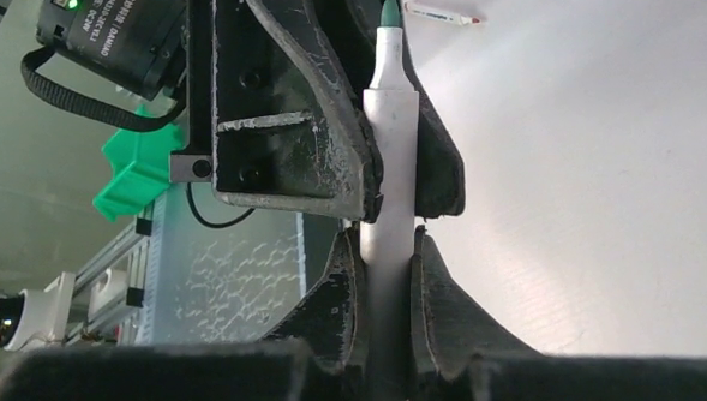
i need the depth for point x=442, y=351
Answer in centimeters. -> roughly 7.2 centimeters
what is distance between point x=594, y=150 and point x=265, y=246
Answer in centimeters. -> roughly 39.0 centimeters
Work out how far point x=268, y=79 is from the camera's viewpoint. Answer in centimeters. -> roughly 16.3 centimeters
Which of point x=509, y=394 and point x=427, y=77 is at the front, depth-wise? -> point x=509, y=394
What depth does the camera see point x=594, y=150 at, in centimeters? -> roughly 34.9 centimeters
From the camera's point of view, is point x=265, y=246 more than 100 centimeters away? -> no
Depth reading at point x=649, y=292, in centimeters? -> roughly 29.8 centimeters
